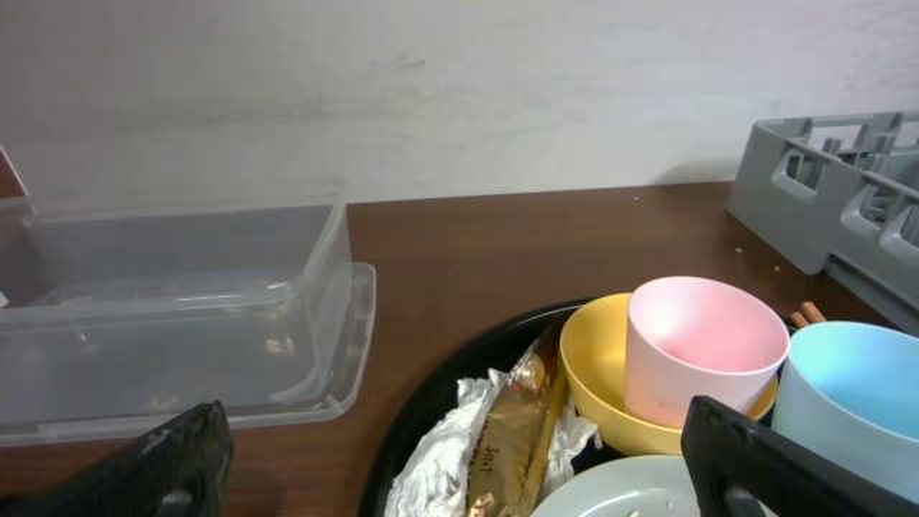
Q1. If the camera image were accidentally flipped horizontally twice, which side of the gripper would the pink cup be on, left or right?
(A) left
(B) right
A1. B

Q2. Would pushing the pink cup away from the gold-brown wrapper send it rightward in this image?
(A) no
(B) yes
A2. B

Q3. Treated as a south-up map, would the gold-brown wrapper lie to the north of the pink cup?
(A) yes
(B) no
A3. A

